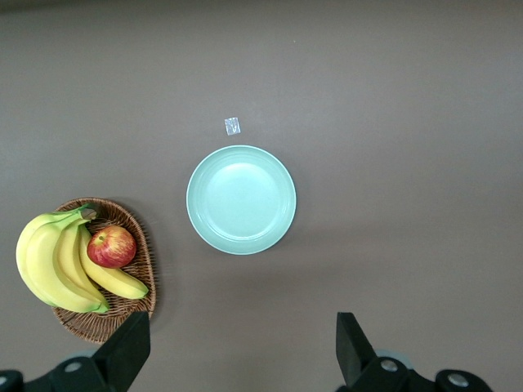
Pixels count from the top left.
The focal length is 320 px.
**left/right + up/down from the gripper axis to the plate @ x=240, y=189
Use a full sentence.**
Move 33 millimetres left and 43 millimetres up to align with the plate @ x=240, y=189.

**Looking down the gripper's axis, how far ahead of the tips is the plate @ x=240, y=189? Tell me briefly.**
426 millimetres from the fingertips.

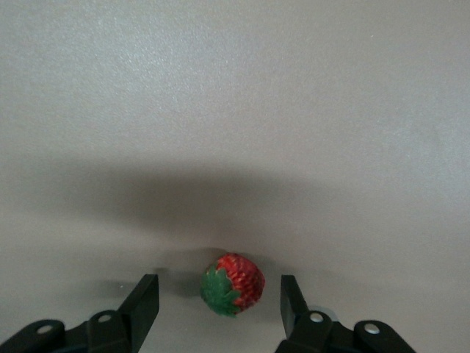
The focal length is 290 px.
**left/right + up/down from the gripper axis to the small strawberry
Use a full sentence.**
Move 8 millimetres right and 12 millimetres up to align with the small strawberry.

